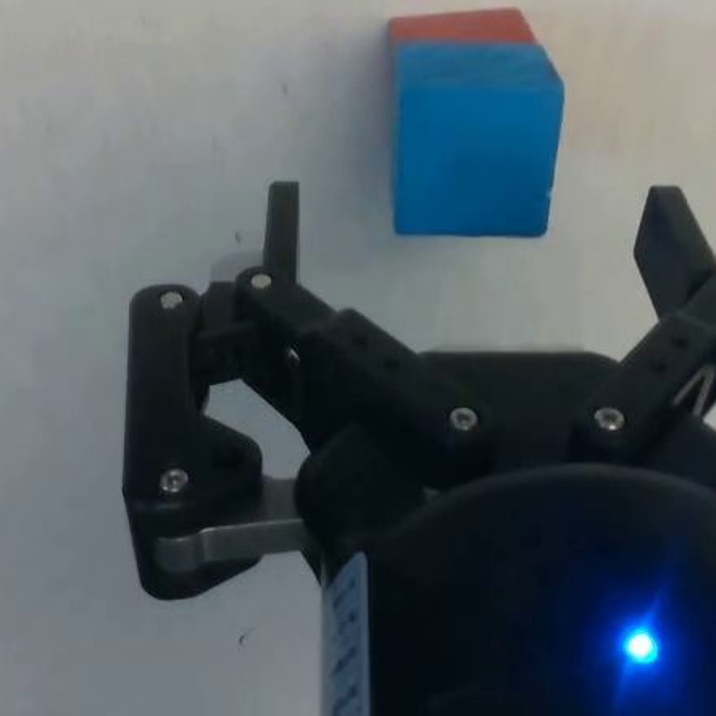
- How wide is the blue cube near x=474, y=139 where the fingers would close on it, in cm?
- I'd estimate 4.9 centimeters.
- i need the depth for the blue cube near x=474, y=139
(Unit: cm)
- Maybe 29.3 centimeters.
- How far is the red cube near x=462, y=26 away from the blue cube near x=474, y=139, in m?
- Somewhere around 0.083 meters.
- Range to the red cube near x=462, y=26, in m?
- That's 0.356 meters.
